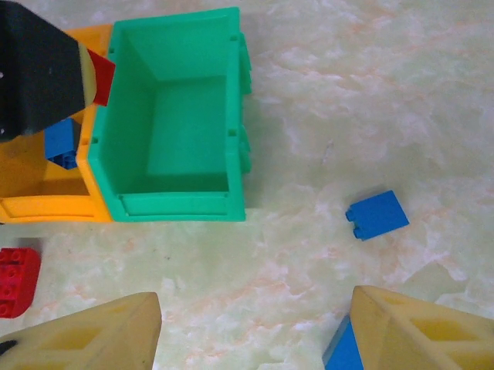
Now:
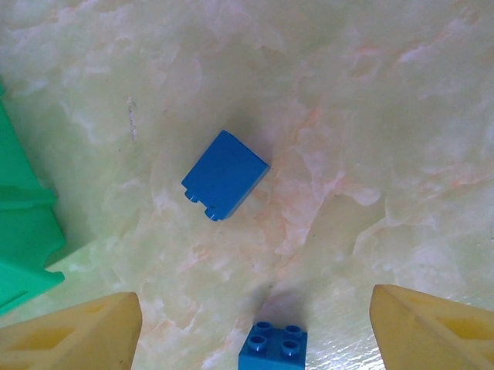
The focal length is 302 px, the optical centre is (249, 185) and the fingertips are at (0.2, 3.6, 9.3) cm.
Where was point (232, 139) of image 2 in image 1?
[394, 198]
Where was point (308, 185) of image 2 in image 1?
[422, 248]
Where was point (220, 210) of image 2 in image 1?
[365, 233]
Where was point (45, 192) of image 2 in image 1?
[248, 161]
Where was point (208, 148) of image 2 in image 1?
[379, 195]
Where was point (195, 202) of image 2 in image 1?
[350, 220]
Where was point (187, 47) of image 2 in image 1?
[383, 133]
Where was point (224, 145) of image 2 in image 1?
[389, 198]
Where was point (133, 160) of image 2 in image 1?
[314, 176]
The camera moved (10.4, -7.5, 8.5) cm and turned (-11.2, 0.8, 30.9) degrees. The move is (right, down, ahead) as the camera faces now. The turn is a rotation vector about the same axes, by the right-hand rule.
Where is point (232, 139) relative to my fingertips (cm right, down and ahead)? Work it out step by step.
In image 1: (394, 198)
Lens distortion: small
Without the rotation = (394, 198) rotated by (11.2, -0.8, -30.9) degrees = (364, 64)
Disparity in x = 364 − 232 = 132 px
Pixels from centre = 364 − 249 = 115 px
Depth = (focal length × move right − pixels from centre × move ahead) ÷ disparity = (302 × 10.4 − 115 × 8.5) ÷ 132 = (3140.8 − 977.5) ÷ 132 = 2163.3 ÷ 132 = 16.4 cm
Right of the camera = (x − centre x) × depth ÷ focal length = (232 − 249) × 16.4 ÷ 302 = -0.9 cm
Down from the camera = (y − centre y) × depth ÷ focal length = (139 − 185) × 16.4 ÷ 302 = -2.5 cm
From the fingertips = (right, down, depth) − fingertips = (-0.9, -2.5, 16.4) − (0.2, 3.6, 9.3) = (-1.1, -6.1, 7.1) cm
Is that point where the fingertips would close? no
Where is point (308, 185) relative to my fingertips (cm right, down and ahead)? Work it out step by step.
In image 1: (422, 248)
Lens distortion: small
Without the rotation = (422, 248) rotated by (11.2, -0.8, -30.9) degrees = (410, 95)
Disparity in x = 410 − 308 = 102 px
Pixels from centre = 410 − 249 = 161 px
Depth = (focal length × move right − pixels from centre × move ahead) ÷ disparity = (302 × 10.4 − 161 × 8.5) ÷ 102 = (3140.8 − 1368.5) ÷ 102 = 1772.3 ÷ 102 = 17.4 cm
Right of the camera = (x − centre x) × depth ÷ focal length = (308 − 249) × 17.4 ÷ 302 = 3.4 cm
Down from the camera = (y − centre y) × depth ÷ focal length = (185 − 185) × 17.4 ÷ 302 = 0.0 cm
From the fingertips = (right, down, depth) − fingertips = (3.4, 0.0, 17.4) − (0.2, 3.6, 9.3) = (3.2, -3.6, 8.1) cm
Is that point where the fingertips would close? no
